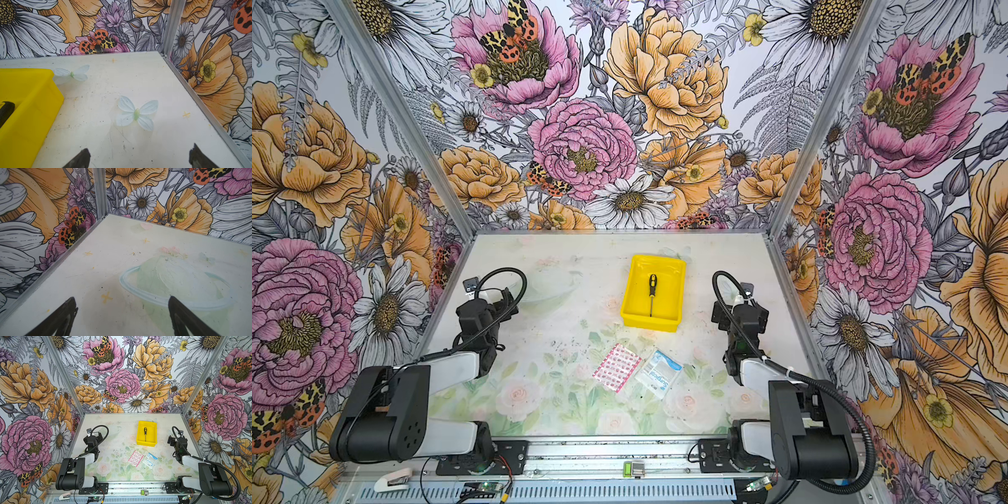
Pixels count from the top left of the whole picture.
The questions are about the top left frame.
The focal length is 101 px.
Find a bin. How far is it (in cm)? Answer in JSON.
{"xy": [29, 97], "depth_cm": 15.7}
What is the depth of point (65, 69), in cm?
32.3
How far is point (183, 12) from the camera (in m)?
0.360
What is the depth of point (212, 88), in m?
0.307
